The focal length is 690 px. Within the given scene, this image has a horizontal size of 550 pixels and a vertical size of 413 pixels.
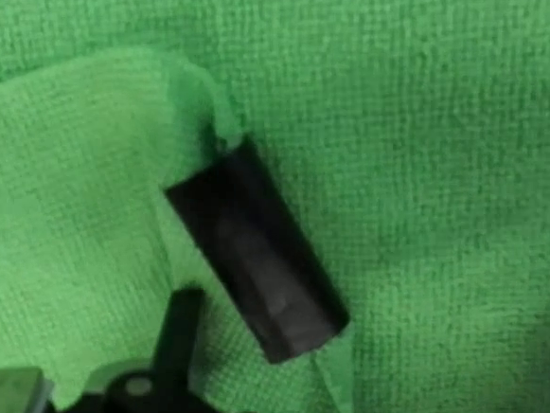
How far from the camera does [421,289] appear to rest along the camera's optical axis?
14.7cm

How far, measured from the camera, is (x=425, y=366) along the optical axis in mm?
152

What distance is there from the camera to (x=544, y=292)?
14.5 centimetres

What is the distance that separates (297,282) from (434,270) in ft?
0.10

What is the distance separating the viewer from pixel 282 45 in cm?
13.5

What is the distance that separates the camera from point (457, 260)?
145 mm

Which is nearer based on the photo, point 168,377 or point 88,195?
point 168,377

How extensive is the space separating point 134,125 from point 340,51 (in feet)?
0.14

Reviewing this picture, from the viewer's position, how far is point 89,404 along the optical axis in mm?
115

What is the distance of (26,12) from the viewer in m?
0.14

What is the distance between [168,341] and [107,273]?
0.03m

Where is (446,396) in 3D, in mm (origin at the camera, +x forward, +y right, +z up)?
(154, 39, -43)

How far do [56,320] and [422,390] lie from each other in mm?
85

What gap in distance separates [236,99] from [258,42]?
0.01m

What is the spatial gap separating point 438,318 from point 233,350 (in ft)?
0.15

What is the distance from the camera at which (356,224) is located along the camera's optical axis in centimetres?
14.4

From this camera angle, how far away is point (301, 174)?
14.2 cm

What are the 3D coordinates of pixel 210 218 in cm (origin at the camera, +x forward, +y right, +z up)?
(13.6, -1.3, -0.2)

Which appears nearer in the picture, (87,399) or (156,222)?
(87,399)

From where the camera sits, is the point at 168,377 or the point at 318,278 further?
the point at 318,278

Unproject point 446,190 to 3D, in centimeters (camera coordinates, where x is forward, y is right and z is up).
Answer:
(14.0, 3.5, 0.3)
